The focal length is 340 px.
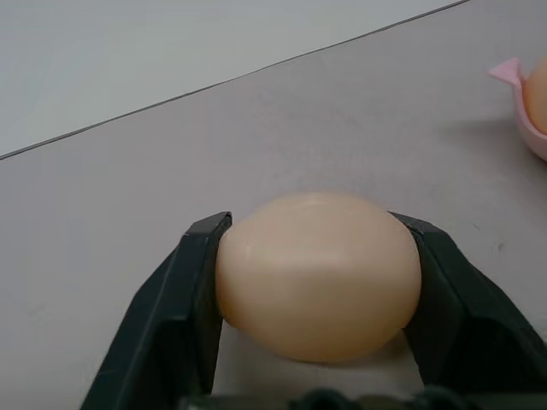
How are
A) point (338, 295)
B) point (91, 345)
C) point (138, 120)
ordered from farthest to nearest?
point (138, 120) > point (91, 345) > point (338, 295)

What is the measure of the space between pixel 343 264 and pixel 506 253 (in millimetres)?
56

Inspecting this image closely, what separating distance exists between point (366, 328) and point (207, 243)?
0.127ft

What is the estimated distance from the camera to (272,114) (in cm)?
14.9

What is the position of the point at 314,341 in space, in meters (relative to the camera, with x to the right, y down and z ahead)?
(0.009, 0.028, 0.070)

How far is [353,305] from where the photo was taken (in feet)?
0.221

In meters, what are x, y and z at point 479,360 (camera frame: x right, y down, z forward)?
(0.039, 0.029, 0.063)

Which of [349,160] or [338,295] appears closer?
[338,295]

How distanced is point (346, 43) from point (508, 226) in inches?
5.05

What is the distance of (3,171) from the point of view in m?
0.146

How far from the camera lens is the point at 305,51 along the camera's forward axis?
0.590 ft

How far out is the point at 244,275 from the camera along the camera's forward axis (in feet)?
0.235

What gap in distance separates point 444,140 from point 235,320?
10.3 cm

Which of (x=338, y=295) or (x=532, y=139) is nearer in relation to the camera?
(x=338, y=295)

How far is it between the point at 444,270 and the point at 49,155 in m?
0.162

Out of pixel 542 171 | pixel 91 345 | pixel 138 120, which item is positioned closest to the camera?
pixel 91 345

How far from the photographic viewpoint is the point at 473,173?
115mm

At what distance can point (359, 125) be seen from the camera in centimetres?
13.7

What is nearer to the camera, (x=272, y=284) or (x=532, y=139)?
(x=272, y=284)

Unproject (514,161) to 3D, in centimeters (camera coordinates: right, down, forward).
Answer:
(8.4, -1.6, 11.6)

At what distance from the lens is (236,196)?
0.120 metres

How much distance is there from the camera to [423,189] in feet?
0.370

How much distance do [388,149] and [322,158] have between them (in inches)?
0.98
